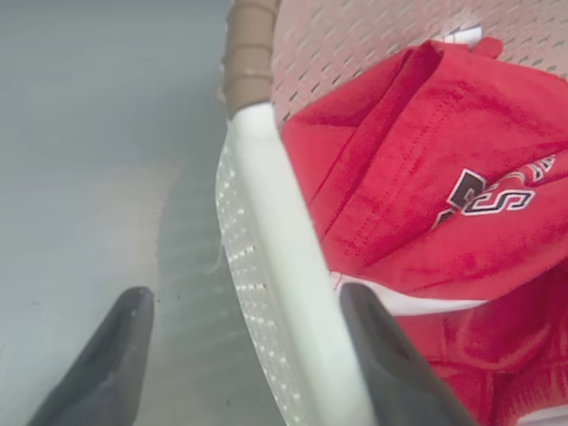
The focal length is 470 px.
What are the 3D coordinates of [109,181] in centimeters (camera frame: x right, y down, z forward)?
(-9.2, -1.6, 24.5)

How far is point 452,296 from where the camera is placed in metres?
0.189

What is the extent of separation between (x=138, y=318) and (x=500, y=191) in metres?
0.157

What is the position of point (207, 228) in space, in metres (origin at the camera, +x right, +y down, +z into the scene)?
(-0.042, 0.009, 0.256)

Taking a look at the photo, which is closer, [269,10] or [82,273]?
[269,10]

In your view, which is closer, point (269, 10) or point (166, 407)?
point (269, 10)

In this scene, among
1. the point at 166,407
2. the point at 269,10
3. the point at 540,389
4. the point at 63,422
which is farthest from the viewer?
the point at 166,407

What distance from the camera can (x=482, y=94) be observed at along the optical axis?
201 mm

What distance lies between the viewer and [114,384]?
7.5cm

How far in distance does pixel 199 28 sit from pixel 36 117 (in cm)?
10.4

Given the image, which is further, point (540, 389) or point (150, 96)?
point (150, 96)

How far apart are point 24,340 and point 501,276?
22.0cm

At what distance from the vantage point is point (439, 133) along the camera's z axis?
0.205 m

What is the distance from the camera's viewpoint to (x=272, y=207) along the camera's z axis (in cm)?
8.5

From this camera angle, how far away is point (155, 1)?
272 mm

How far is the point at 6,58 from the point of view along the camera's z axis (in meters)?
0.242

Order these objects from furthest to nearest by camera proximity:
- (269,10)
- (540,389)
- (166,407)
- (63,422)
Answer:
(166,407)
(540,389)
(269,10)
(63,422)

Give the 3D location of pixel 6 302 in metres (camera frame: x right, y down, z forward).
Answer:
(-0.137, 0.044, 0.219)

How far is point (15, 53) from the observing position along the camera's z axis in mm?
244

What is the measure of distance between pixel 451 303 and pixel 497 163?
68 mm

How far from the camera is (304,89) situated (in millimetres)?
212

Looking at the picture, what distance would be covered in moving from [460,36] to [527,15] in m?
0.041
